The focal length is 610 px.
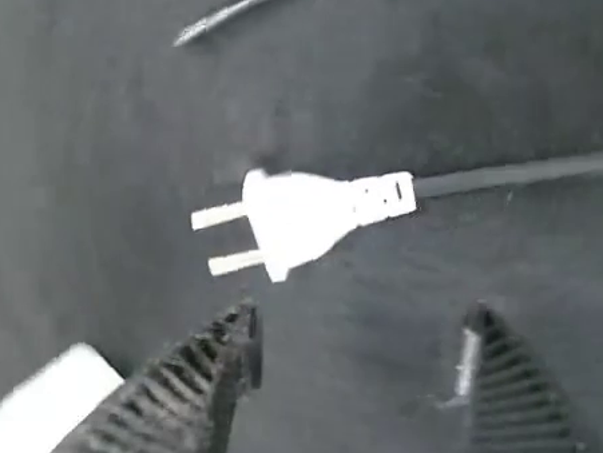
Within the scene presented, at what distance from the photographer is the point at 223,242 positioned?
15.8cm

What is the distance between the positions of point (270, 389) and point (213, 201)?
0.058 metres

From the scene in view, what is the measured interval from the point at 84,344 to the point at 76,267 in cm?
2.5

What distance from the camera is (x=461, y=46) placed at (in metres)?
0.133

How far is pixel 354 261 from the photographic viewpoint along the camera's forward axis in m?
0.155

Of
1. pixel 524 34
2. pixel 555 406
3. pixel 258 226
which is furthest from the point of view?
pixel 258 226

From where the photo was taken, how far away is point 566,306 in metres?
0.152

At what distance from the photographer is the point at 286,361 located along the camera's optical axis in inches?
6.65

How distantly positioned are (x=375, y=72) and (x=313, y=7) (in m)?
0.019

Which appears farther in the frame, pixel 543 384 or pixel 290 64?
pixel 290 64

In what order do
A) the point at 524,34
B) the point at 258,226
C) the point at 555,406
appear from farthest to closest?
the point at 258,226
the point at 524,34
the point at 555,406

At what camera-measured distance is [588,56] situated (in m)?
0.130

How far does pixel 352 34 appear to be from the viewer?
0.135m

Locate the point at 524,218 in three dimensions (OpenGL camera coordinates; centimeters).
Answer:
(5.3, 0.2, -14.5)

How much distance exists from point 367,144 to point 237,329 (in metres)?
0.055

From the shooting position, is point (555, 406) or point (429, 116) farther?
point (429, 116)

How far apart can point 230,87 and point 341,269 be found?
0.053m

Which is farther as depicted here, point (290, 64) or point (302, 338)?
point (302, 338)

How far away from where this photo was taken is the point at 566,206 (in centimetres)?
14.3

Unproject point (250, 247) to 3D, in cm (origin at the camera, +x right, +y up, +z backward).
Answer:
(-1.3, -0.6, -15.7)

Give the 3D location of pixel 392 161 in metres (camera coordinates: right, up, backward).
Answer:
(0.022, 0.015, -0.144)

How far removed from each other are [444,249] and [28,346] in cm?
12.3

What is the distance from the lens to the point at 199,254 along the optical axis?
160 millimetres
